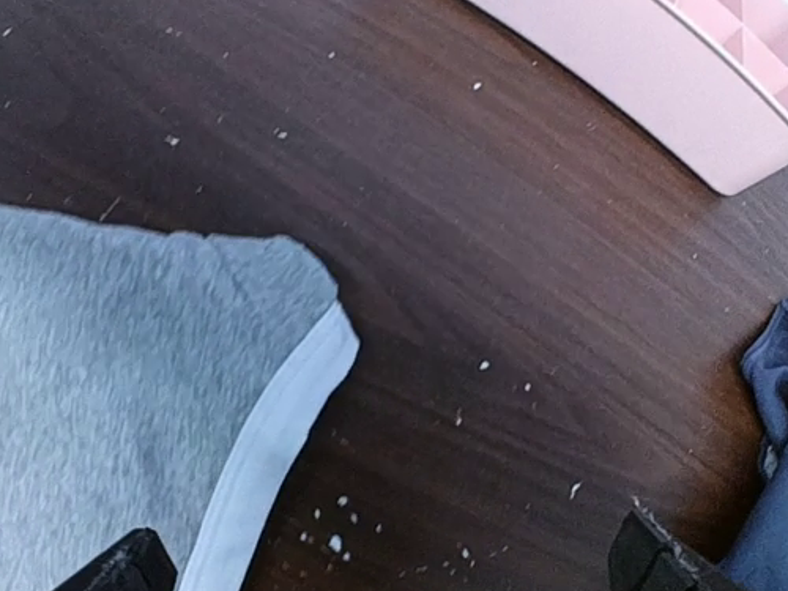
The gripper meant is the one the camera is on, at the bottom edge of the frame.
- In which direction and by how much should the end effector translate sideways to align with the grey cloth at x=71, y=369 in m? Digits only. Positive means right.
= -0.108
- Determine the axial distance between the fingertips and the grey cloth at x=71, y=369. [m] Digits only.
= 0.069
